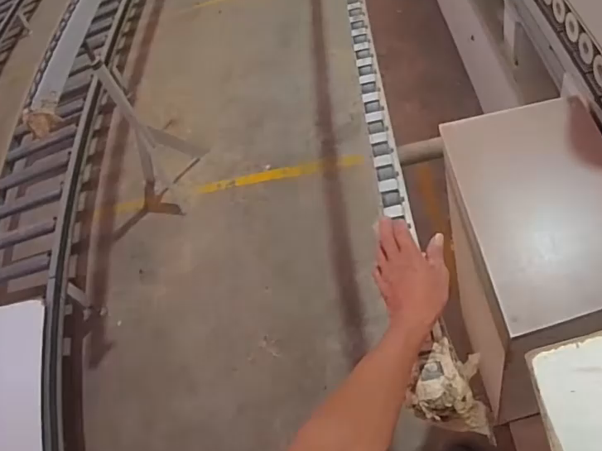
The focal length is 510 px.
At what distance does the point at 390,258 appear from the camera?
0.685m

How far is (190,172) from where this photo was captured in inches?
94.46

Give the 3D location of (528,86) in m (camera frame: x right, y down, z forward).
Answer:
(0.568, -0.356, 1.176)

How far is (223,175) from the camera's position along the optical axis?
229.7 centimetres

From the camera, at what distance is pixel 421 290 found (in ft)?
2.058

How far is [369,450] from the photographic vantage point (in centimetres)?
46.4

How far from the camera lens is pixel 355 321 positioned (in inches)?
63.86

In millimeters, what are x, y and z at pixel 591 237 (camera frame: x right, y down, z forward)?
(409, 22, 646)

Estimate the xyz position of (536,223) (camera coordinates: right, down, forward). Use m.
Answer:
(0.338, 0.000, 0.685)

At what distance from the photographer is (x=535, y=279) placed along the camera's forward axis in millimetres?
646

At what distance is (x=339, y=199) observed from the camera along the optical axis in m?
1.959

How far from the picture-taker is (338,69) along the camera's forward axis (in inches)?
99.91
